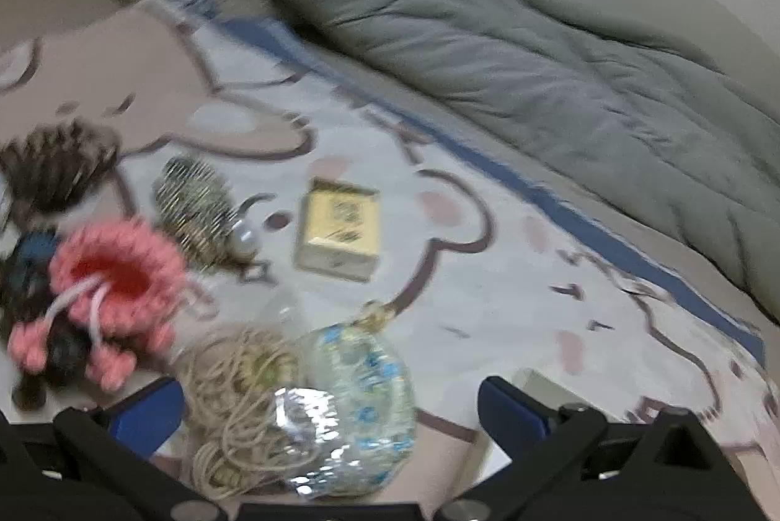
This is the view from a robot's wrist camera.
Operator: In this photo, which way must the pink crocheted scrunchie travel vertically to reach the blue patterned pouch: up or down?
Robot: Down.
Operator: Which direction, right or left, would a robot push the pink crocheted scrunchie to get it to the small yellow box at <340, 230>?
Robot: Right.
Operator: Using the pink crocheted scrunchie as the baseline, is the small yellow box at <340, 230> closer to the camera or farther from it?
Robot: Farther.
